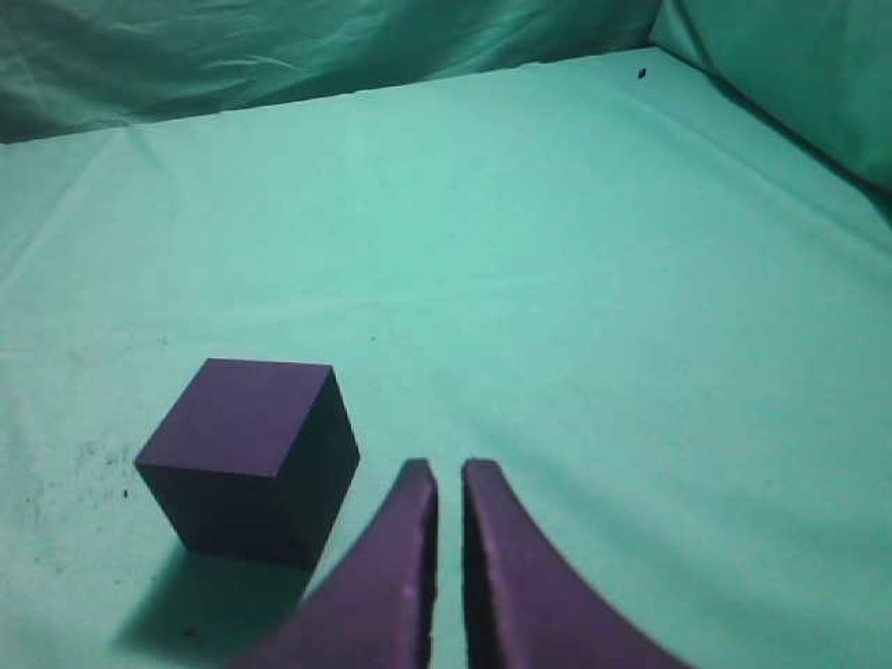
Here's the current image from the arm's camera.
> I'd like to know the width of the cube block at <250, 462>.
8.2 centimetres wide.
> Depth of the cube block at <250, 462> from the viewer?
The cube block at <250, 462> sits about 22.7 centimetres away.
